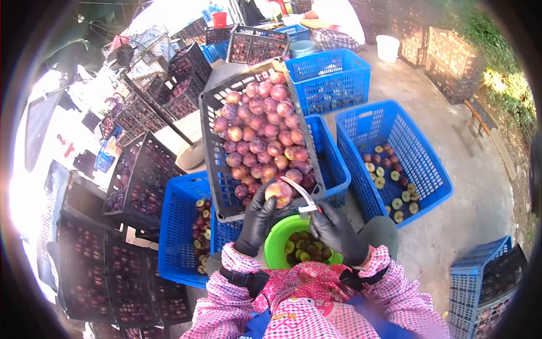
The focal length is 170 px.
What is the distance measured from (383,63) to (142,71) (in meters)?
2.58

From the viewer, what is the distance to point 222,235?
2.315ft

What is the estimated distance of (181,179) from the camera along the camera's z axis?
921 mm

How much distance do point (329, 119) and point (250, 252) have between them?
0.94 meters

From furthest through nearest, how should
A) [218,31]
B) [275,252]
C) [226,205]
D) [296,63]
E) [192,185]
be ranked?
[218,31] → [296,63] → [192,185] → [275,252] → [226,205]

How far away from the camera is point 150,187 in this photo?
0.73 metres

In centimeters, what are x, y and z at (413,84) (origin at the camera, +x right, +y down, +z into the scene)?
(120.5, -80.2, 103.7)

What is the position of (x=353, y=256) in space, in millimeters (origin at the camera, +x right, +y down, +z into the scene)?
(141, 156, 282)

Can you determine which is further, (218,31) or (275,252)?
(218,31)

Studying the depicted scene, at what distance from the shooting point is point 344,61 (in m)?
1.07

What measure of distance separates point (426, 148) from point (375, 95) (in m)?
0.74

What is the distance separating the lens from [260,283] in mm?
343

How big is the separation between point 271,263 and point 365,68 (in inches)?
46.36

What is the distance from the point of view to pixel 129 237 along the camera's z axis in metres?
1.16

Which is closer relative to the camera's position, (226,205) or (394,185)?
(226,205)

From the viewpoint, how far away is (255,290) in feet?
1.09

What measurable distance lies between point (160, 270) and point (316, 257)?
75.5cm

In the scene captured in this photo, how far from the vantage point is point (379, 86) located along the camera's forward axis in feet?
3.67

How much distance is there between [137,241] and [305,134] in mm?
1666

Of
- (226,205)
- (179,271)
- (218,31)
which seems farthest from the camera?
(218,31)

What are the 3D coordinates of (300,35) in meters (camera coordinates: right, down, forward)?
(0.238, -1.499, 1.428)

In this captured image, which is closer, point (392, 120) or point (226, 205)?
point (226, 205)

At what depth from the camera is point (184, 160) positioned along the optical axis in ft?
4.31
